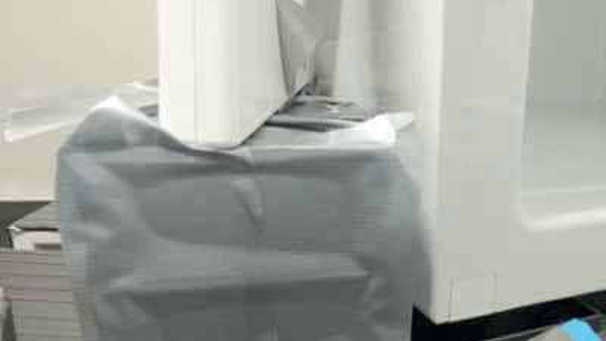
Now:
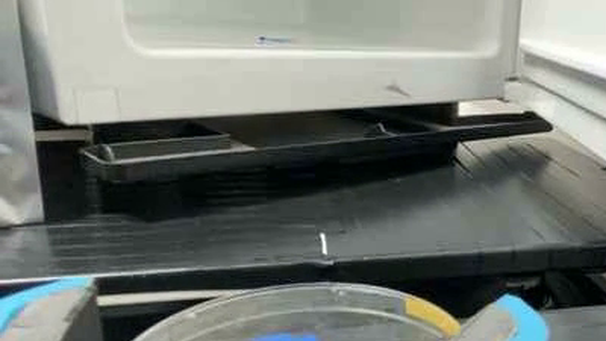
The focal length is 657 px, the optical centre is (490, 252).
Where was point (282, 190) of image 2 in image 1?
out of view
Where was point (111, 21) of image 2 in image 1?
[504, 192]
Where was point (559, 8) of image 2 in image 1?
out of view
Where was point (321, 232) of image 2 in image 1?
out of view
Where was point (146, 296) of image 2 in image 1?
out of view
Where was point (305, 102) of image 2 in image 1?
out of view
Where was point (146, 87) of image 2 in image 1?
[526, 268]
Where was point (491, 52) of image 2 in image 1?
out of view
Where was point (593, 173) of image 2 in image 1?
out of view
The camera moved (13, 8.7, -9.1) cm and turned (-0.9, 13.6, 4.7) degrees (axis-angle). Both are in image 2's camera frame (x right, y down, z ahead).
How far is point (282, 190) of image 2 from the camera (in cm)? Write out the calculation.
Same point in image 1: out of view, so can't triangulate
Depth by eye ≈ 37.7 cm
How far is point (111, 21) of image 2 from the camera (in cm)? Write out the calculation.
Same point in image 1: (504, 192)
Lens distortion: small
With the camera's turn undone = (504, 192) rotated by (0.9, -13.6, -4.7) degrees = (340, 186)
Shift in x = 340 - 111 = 229 px
Pixels from centre = 340 - 490 = -150 px
Depth = (focal length × move right - pixels from centre × move ahead) / shift = (657 × 13 - (-150) × (-9.1)) / 229 = (8541 - 1365) / 229 = 7176 / 229 = 31.3 cm
